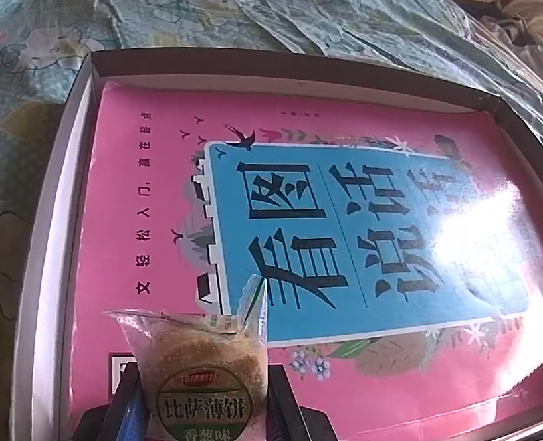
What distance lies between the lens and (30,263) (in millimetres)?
116

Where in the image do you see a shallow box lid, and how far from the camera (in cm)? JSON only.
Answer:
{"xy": [48, 240], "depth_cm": 13.5}

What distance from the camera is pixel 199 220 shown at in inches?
7.05

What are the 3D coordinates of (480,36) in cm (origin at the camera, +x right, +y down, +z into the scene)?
(36.0, -31.4, 57.9)

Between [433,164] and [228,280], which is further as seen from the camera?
[433,164]

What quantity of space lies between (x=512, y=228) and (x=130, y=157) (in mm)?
225

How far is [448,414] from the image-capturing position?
0.141 metres

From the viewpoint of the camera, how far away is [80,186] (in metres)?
0.173

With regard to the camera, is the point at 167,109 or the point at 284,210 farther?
the point at 167,109

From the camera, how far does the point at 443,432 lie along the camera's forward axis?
0.135 metres

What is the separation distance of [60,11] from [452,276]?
1.259 feet

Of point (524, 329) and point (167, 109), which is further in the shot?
point (167, 109)

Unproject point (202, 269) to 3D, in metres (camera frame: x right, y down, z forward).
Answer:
(-0.028, 0.020, 0.163)

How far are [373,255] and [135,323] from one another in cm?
11.7

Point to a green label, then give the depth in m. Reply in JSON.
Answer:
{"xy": [201, 378], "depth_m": 0.098}

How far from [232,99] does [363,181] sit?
3.65 inches

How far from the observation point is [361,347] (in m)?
0.153

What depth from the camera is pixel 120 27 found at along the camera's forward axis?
0.288 metres

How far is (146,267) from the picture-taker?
6.19 inches
